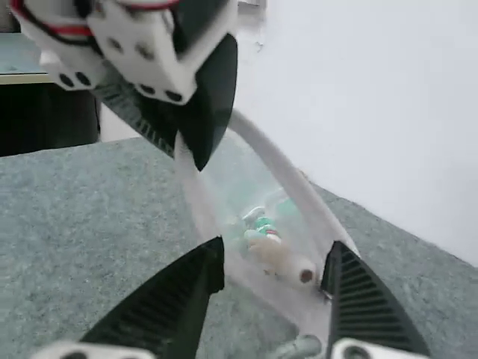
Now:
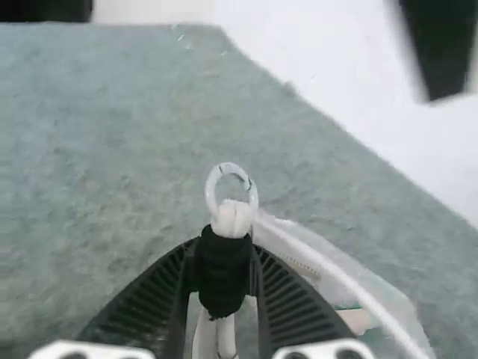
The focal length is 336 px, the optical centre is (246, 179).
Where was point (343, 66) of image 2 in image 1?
[351, 128]
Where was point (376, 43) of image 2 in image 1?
[384, 99]
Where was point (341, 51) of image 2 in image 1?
[346, 113]
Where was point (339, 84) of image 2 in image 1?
[350, 148]
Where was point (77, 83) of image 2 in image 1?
[56, 194]
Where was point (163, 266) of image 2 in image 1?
on the gripper
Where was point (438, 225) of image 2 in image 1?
out of view
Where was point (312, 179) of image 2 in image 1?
hidden
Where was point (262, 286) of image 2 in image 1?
on the gripper
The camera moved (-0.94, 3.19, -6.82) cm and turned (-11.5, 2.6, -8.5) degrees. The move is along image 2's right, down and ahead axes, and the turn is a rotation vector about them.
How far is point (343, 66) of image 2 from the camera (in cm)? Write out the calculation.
Same point in image 1: (351, 128)
Lens distortion: small
Without the rotation = (351, 128) rotated by (11.5, -2.6, 8.5) degrees = (351, 73)
Disparity in x = 351 - 343 = 8 px, too small to triangulate
Depth ~ 49.6 cm
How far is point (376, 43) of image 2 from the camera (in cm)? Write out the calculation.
Same point in image 1: (384, 99)
Lens distortion: small
Without the rotation = (384, 99) rotated by (11.5, -2.6, 8.5) degrees = (391, 48)
Disparity in x = 391 - 376 = 15 px
Pixels from centre = 391 - 246 = 145 px
Depth = (focal length * move right - pixels from centre * move ahead) / disparity = (336 * (-0.94) - 145 * (-6.82)) / 15 = (-315.84 - (-988.9)) / 15 = 673.06 / 15 = 44.9 cm
